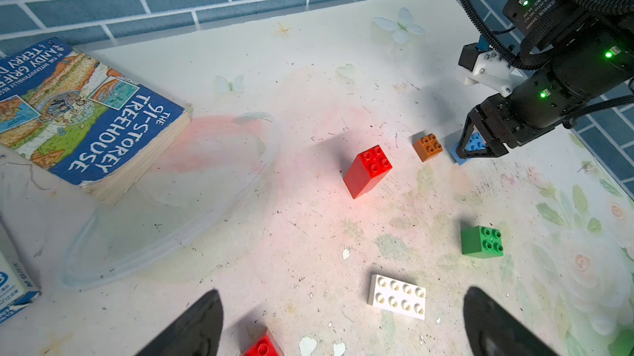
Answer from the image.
Operator: sideways move needed to align with the book @ <75, 115>, in meters?
Robot: 0.302 meters to the left
Operator: How far away along the pointing direction is the book @ <75, 115> from the gripper fingertips, in meters?
Robot: 0.204 meters
